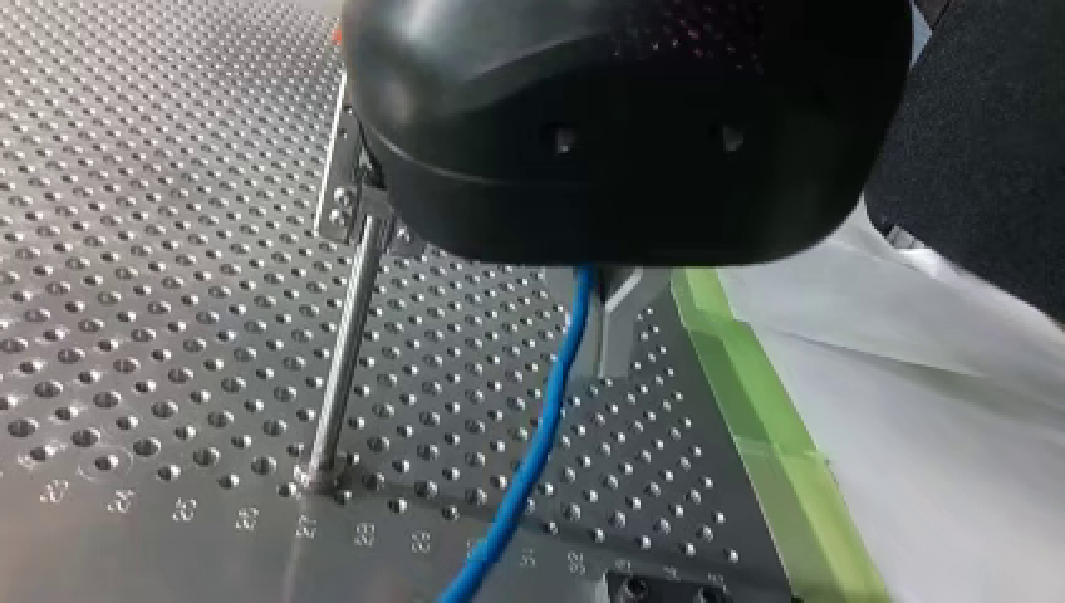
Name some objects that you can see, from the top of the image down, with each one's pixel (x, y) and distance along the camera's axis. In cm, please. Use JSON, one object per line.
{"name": "silver metal rod", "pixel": [367, 255], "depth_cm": 23.0}
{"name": "green tape", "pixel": [825, 559], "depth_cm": 33.5}

